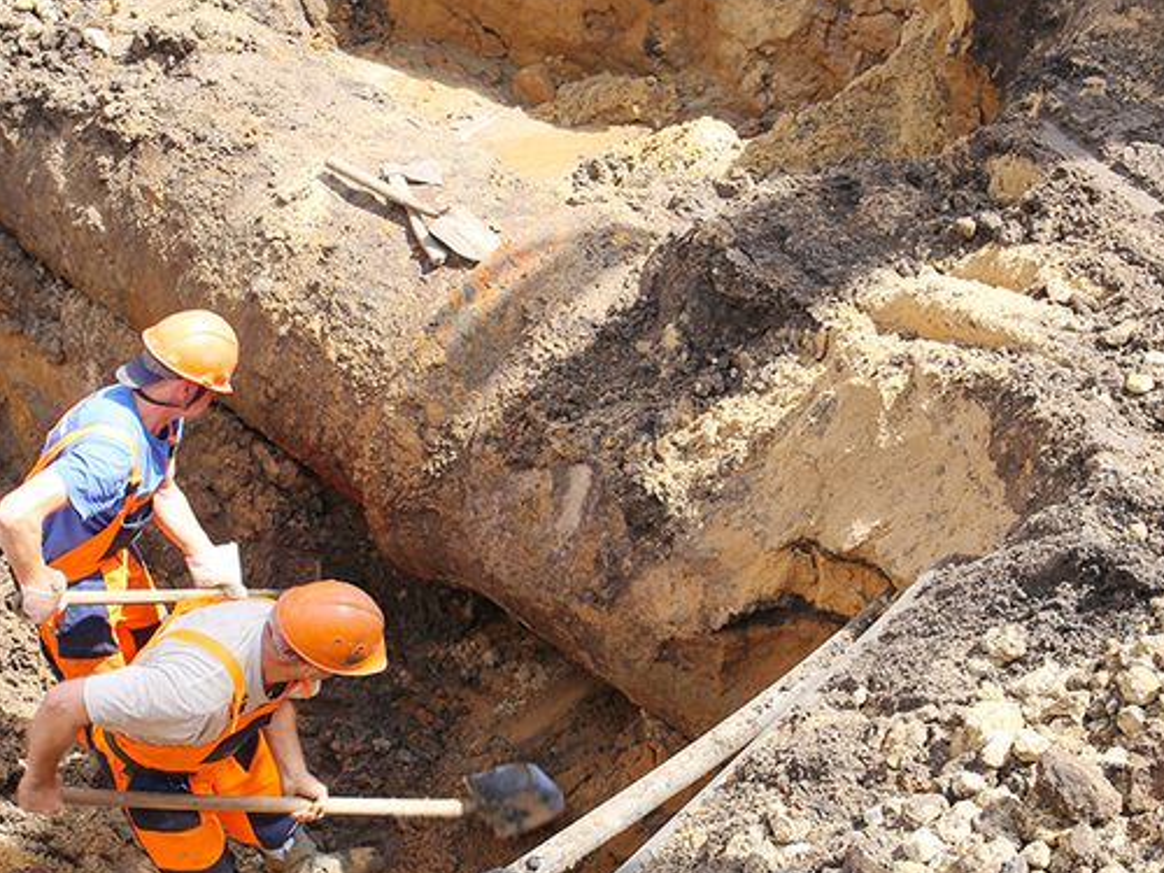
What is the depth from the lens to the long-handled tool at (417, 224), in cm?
422.5
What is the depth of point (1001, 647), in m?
2.678
